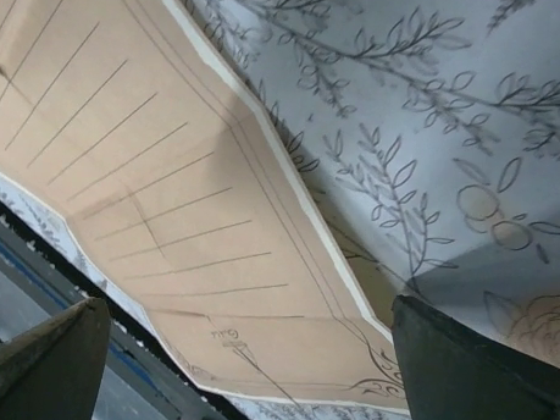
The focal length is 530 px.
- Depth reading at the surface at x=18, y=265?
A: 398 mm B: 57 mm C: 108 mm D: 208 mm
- A
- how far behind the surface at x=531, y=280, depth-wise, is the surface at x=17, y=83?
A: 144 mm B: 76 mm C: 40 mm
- B
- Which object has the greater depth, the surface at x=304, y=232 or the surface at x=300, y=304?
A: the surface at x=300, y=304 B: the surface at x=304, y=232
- A
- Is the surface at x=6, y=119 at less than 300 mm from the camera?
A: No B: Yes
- B
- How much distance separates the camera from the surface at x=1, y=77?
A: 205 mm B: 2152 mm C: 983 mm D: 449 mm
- A
